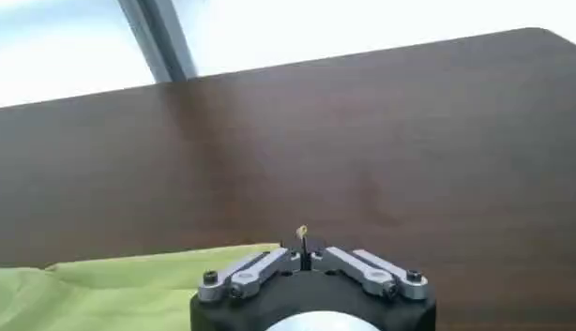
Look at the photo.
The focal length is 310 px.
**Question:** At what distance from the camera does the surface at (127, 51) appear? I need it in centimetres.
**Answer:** 67 cm

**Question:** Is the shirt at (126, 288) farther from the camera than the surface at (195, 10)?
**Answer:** no

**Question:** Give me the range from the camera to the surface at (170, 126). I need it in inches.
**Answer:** 16 in

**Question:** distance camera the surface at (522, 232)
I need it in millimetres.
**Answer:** 207 mm

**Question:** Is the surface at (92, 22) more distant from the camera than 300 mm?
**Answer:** yes

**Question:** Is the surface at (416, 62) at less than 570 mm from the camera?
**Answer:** yes

